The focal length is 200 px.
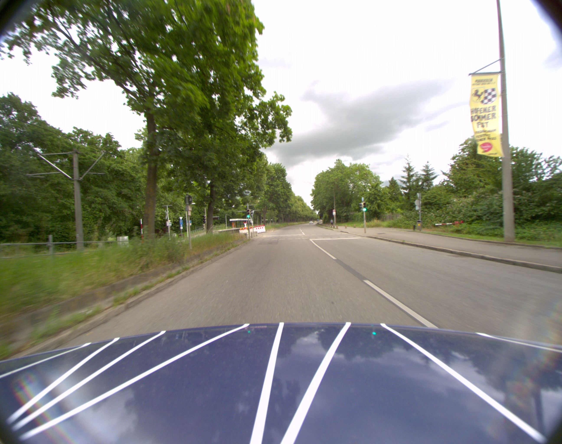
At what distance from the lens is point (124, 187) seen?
27.1 m

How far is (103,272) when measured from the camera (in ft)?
14.2

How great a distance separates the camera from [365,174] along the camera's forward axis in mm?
47218

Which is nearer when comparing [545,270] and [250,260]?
[545,270]

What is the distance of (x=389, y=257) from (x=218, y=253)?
8.15m

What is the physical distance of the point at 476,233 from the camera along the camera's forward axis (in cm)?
1680

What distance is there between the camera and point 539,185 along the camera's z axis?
1489cm

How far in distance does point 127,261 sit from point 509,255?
12823 mm

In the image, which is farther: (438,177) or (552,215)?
(438,177)

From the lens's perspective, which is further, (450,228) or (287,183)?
(287,183)

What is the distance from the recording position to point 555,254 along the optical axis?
694 cm

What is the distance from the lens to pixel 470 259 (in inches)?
294

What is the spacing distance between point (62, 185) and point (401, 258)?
85.3 ft

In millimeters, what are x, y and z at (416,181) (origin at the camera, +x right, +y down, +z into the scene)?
(17940, -5647, 26324)

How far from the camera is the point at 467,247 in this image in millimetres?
9560

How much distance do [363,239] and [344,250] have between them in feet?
20.2

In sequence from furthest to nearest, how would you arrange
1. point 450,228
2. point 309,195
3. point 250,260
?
point 309,195 → point 450,228 → point 250,260

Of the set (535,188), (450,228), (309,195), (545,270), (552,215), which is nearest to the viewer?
(545,270)

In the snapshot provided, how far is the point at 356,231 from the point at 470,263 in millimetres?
18024

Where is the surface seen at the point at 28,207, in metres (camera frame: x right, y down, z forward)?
(-21.52, -1.45, 16.75)

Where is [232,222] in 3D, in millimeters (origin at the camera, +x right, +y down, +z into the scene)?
(-14869, -585, 59629)

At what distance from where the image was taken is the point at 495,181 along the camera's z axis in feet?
58.4

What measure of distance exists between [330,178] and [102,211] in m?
42.9
